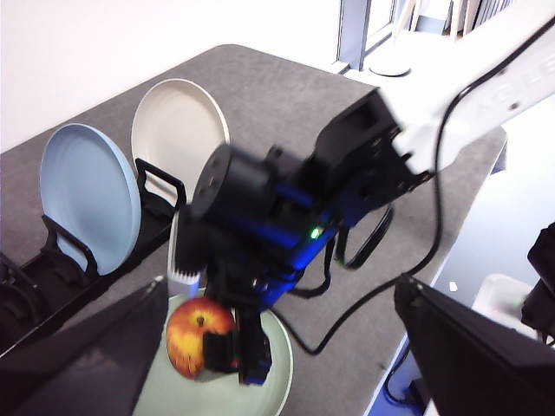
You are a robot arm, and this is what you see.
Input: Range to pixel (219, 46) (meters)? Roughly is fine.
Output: It's roughly 1.09 m from the lens.
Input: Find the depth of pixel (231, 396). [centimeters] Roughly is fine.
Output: Approximately 43 cm.
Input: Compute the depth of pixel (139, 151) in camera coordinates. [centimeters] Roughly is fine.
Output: It's 64 cm away.
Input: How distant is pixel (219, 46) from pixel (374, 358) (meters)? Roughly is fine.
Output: approx 0.93 m
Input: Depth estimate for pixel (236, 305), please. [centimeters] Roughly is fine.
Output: That's 31 cm.
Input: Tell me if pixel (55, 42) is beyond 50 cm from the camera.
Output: Yes.
